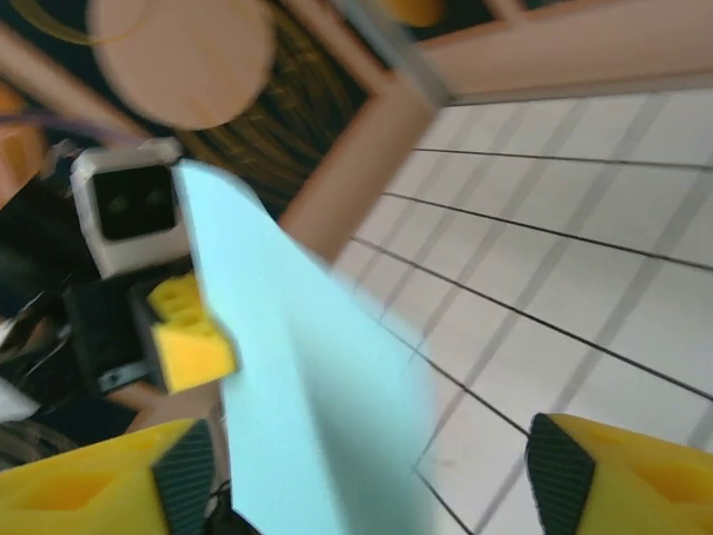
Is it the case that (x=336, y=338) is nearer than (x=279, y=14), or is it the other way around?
(x=336, y=338)

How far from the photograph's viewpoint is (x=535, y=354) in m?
0.455

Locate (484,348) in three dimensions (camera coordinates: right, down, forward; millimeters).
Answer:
(139, 87, 502)

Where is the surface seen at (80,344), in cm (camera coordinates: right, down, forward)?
(-14.3, 4.0, 24.1)

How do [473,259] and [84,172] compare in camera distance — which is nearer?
[84,172]

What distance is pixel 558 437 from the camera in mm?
79

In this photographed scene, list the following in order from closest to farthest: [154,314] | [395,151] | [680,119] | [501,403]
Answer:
[154,314] < [501,403] < [680,119] < [395,151]

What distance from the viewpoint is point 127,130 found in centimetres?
70.1

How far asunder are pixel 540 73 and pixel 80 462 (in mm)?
749

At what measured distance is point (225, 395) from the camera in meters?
0.227

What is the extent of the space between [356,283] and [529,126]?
1.139ft

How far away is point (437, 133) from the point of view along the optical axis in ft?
2.721

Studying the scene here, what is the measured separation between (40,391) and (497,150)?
61.2 centimetres

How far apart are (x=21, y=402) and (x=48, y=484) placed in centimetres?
33.7

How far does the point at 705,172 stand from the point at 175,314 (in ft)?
1.565

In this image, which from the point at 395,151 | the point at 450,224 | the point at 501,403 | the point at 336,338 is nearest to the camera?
the point at 336,338

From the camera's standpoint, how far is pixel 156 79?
2.302ft

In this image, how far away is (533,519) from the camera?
374mm

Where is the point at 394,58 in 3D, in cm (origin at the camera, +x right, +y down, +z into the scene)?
(6.9, -38.0, 84.2)

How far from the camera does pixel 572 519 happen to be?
0.246 ft

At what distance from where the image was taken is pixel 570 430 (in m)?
0.079

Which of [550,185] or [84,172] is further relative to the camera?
[550,185]

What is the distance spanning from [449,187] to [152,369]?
0.567 m
